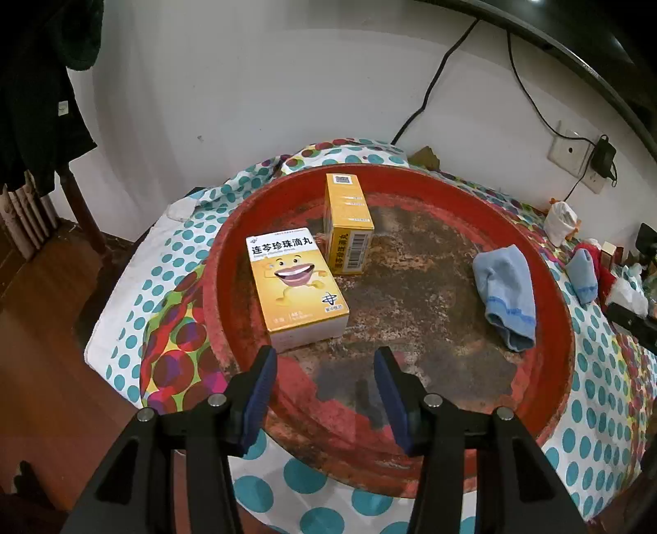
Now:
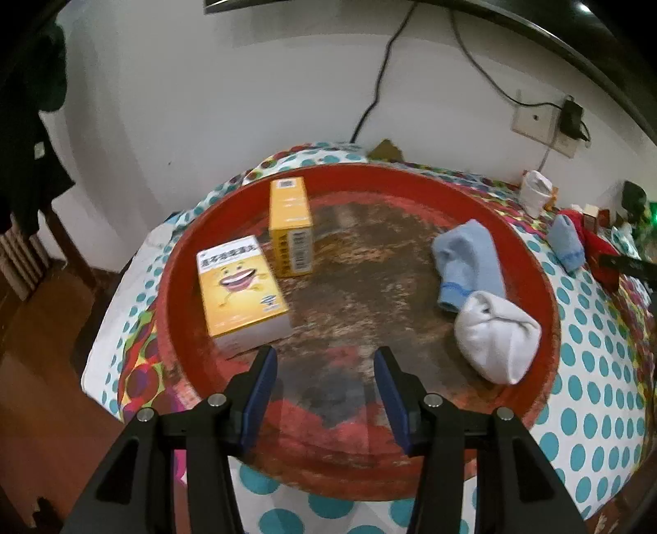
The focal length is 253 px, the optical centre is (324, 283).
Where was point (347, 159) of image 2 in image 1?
[390, 161]
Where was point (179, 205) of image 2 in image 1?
[204, 181]
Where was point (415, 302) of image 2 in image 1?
[454, 315]
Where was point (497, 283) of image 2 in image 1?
[531, 307]
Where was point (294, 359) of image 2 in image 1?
[344, 360]
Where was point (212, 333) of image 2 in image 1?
[270, 328]
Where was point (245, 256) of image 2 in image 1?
[301, 249]
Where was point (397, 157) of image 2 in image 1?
[434, 166]
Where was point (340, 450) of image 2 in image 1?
[383, 451]
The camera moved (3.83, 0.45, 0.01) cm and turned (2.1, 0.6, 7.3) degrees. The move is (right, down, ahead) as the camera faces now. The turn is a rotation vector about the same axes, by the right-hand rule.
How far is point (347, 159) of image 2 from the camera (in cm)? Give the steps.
Same point in image 1: (390, 161)
Lens distortion: too large to triangulate
Estimated depth ≈ 34.2 cm
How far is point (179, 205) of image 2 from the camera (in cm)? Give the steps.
Same point in image 1: (204, 181)
Lens distortion: too large to triangulate
Estimated depth ≈ 58.7 cm
